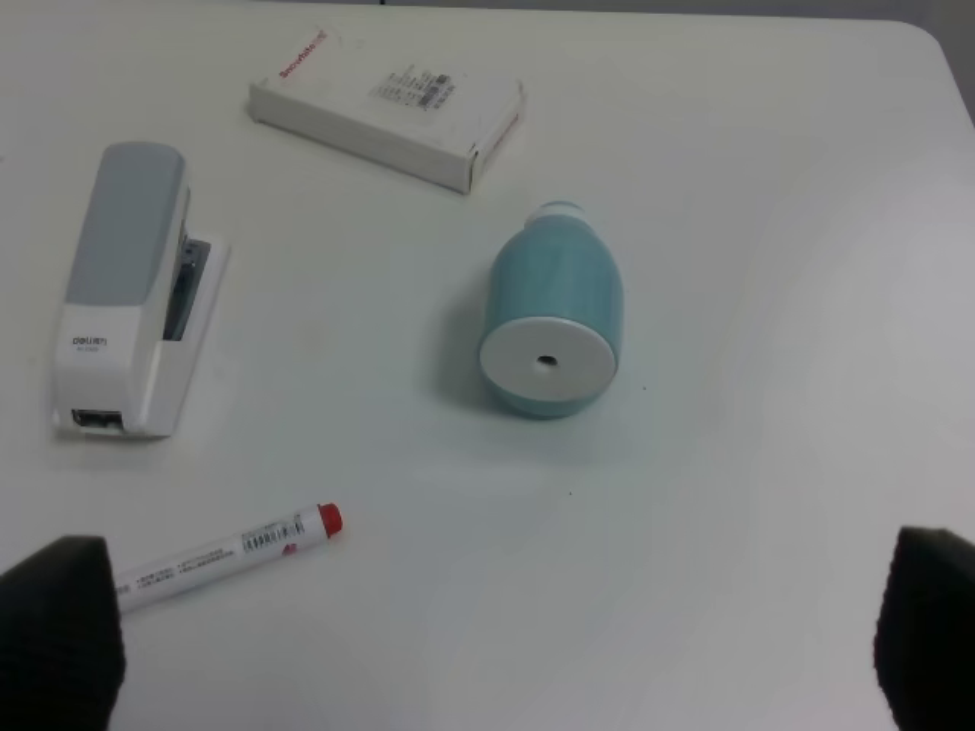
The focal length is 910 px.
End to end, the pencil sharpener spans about 10.2 cm.
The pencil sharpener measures 6.0 cm across.
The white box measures 6.5 cm across.
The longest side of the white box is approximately 13.8 cm.
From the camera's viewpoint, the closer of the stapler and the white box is the stapler.
